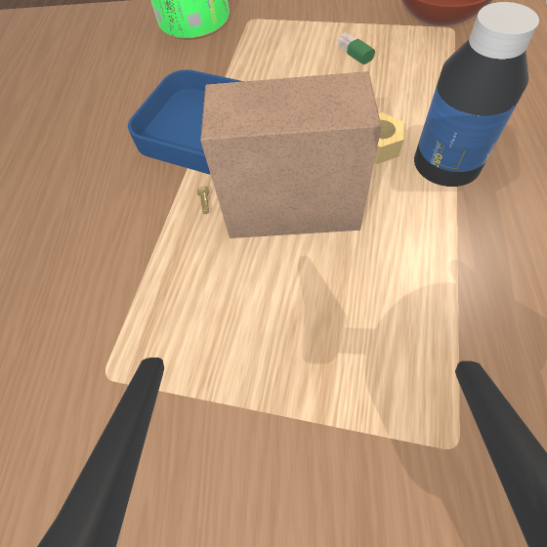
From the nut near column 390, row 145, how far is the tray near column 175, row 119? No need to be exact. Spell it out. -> eighteen centimetres
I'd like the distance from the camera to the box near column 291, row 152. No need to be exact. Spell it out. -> twenty-one centimetres
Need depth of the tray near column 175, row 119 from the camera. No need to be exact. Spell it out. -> thirty-four centimetres
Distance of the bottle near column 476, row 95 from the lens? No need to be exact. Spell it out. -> twenty-three centimetres
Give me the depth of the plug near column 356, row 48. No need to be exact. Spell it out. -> thirty-six centimetres
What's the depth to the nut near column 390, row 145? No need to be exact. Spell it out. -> twenty-nine centimetres
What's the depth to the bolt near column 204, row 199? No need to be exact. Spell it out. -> twenty-nine centimetres
